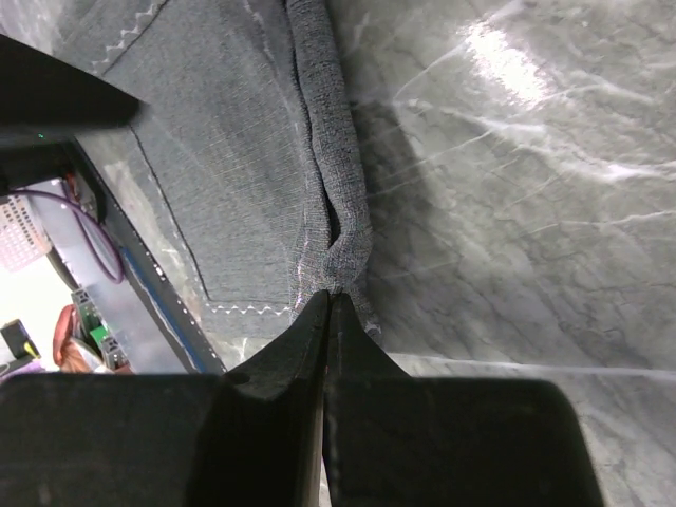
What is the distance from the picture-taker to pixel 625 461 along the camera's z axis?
13.2cm

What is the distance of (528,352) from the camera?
142mm

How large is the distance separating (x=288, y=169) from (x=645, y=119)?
13.6 centimetres

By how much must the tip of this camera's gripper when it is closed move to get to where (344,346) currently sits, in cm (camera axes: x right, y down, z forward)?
(0.5, 0.3, -5.6)

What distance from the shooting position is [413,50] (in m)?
0.13

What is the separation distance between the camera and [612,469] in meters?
0.14

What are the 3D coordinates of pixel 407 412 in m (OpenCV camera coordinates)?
(0.005, 0.012, 0.032)

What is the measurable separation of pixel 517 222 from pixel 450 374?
0.256 ft

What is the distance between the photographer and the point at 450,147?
13.1cm

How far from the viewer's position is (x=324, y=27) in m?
0.14

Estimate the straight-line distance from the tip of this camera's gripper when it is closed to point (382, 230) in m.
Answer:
0.04

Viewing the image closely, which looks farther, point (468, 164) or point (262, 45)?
point (262, 45)

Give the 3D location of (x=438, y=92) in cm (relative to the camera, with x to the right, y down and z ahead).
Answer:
(2.8, -4.9, 12.7)

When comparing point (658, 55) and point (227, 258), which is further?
point (227, 258)

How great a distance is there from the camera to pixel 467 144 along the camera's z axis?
0.13 meters

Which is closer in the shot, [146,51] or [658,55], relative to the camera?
[658,55]

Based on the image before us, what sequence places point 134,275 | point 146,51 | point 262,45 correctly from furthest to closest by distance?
1. point 134,275
2. point 146,51
3. point 262,45

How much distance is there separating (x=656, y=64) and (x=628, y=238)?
0.04m

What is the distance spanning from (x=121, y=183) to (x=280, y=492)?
398mm

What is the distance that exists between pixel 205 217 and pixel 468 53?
0.20m

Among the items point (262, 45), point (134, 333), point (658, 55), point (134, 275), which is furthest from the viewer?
point (134, 333)

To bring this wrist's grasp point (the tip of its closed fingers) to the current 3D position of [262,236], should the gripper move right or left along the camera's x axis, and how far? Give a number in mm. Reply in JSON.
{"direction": "left", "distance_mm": 41}

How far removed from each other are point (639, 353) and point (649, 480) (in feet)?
0.15

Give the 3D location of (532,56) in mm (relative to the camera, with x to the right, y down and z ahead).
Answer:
(47, -50, 105)

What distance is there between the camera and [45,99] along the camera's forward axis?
131 mm

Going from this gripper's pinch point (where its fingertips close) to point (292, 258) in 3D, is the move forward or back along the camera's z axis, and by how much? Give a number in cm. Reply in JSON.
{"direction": "forward", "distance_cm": 6.6}

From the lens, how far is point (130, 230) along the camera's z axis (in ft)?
1.41
